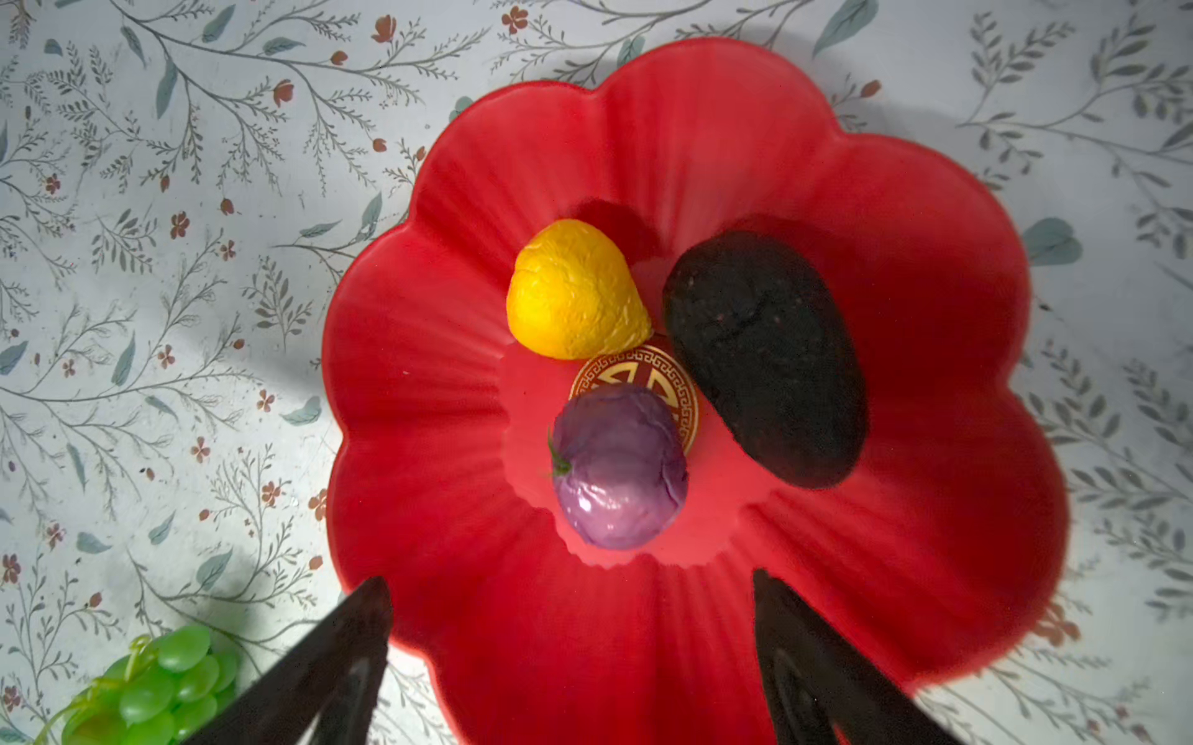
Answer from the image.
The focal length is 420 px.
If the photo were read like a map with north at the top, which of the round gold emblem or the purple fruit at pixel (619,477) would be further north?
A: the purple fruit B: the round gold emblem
B: the round gold emblem
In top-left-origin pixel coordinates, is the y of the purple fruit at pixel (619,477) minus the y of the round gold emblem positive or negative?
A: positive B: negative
A: positive
